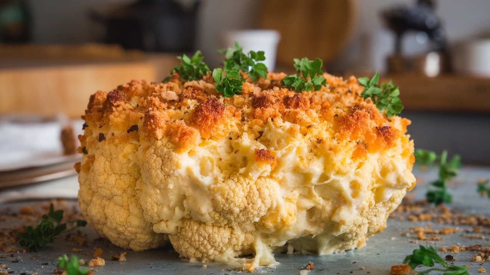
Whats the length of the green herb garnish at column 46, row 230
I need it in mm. 39
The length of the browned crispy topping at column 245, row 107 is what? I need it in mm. 176
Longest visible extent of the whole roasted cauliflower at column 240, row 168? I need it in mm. 177
